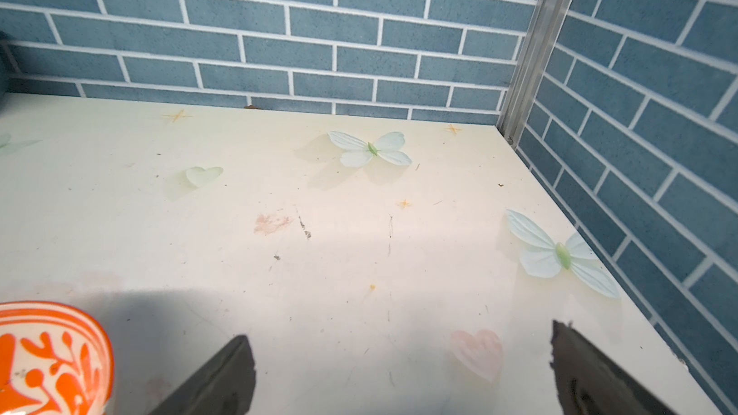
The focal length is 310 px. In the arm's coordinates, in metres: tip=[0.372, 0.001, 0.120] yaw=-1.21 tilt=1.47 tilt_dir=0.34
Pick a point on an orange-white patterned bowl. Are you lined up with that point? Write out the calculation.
Orange-white patterned bowl: pixel (33, 350)
Going straight down, the gripper lands: below the image
Gap right in the image: about -0.163 m
Gap up in the image: about 0.024 m
Image right, in the arm's axes = (cos(yaw), sin(yaw)) = (cos(-1.21), sin(-1.21)) = (0.353, -0.936)
Image up, in the arm's axes = (-sin(yaw), cos(yaw)) = (0.936, 0.353)
Move = gap right * image right + gap up * image up = -0.163 * (0.353, -0.936) + 0.024 * (0.936, 0.353) = (-0.035, 0.161) m
Goal = tip + move = (0.372, 0.001) + (-0.035, 0.161) = (0.337, 0.162) m
Distance to move = sqrt((-0.035)^2 + 0.161^2) = 0.165 m
Lined up (within 0.02 m)? 0.165 >= 0.02, so no
